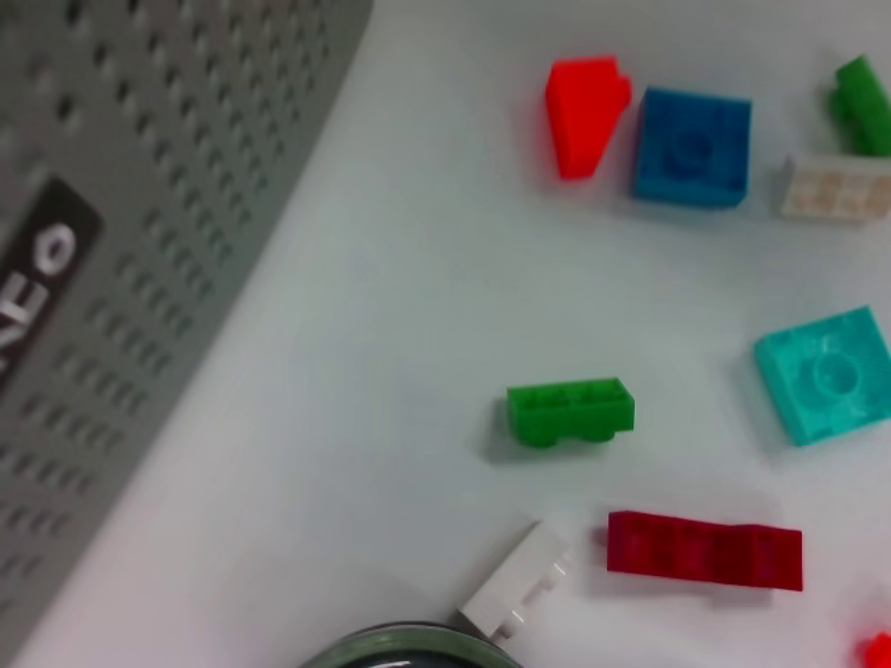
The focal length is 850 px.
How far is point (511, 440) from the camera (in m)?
0.236
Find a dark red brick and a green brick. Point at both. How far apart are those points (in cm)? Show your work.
Dark red brick: pixel (703, 550), depth: about 22.2 cm
Green brick: pixel (570, 412), depth: about 22.4 cm
Gap across the image: about 4.9 cm
Depth gap = 22.4 - 22.2 = 0.2 cm
Total distance = sqrt(gap across the image^2 + depth gap^2) = sqrt(4.9^2 + 0.2^2) = 4.9 cm
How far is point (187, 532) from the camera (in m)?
0.227
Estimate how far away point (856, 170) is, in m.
0.249
